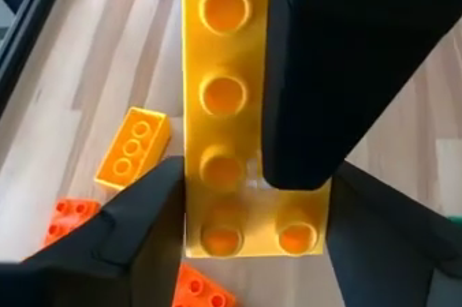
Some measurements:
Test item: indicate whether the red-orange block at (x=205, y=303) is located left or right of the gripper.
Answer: Pretty sure it's left.
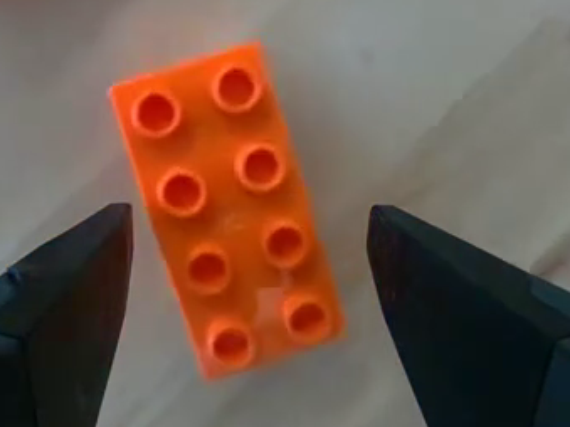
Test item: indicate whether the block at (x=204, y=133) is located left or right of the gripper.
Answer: Pretty sure it's left.
